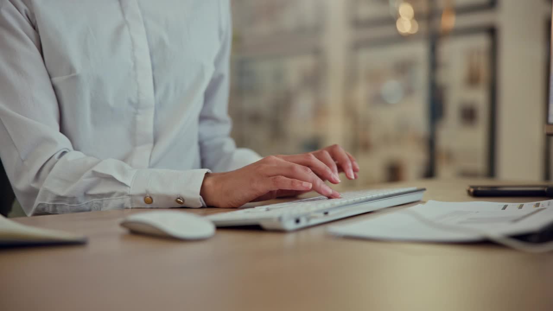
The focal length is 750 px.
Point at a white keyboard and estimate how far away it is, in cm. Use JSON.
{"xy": [317, 209], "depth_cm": 81.5}
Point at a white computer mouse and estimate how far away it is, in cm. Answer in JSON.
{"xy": [170, 224], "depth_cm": 75.8}
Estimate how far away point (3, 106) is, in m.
1.06
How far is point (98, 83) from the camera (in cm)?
119.0
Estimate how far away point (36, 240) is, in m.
0.73
